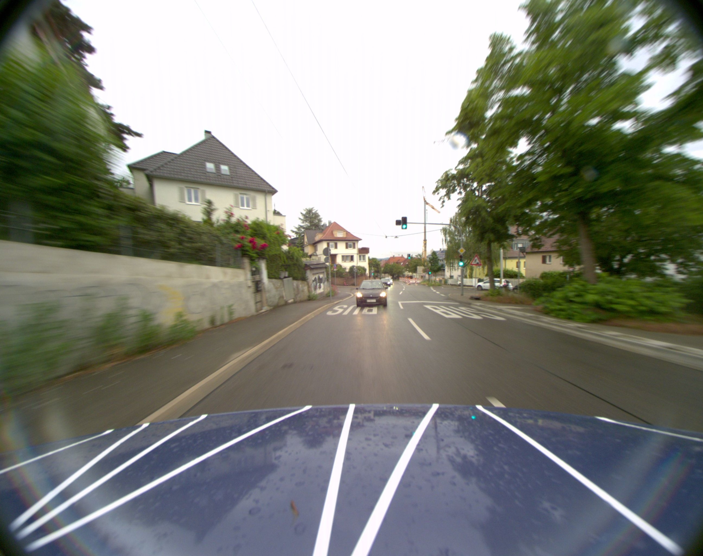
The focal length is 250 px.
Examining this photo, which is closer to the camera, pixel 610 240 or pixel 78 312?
pixel 78 312

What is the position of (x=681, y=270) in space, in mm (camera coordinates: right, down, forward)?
(17020, -529, 12784)

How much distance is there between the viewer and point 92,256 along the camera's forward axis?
4509mm

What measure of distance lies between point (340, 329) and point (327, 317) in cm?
264

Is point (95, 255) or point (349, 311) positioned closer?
point (95, 255)

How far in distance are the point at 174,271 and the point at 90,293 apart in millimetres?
2020

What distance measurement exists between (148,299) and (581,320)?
462 inches

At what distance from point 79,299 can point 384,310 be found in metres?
10.2

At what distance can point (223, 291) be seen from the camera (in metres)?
8.18

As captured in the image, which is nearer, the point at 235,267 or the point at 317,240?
the point at 235,267

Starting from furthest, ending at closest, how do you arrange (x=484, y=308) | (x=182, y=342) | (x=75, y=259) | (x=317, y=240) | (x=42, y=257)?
1. (x=317, y=240)
2. (x=484, y=308)
3. (x=182, y=342)
4. (x=75, y=259)
5. (x=42, y=257)

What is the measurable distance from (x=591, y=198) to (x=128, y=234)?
1194cm

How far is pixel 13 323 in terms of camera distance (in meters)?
3.30

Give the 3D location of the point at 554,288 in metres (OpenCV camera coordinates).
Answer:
(12.57, 0.47, 15.42)

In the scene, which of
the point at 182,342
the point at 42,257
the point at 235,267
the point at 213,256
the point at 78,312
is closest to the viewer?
the point at 42,257

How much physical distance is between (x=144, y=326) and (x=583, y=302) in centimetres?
1191

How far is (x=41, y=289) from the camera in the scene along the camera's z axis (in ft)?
11.9

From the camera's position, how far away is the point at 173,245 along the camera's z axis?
6261 millimetres

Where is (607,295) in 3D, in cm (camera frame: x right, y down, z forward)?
(757, 45, 735)

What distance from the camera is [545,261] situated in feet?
101

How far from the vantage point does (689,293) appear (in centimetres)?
892

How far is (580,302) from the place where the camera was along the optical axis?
7981mm

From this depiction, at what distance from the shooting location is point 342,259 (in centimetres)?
5310
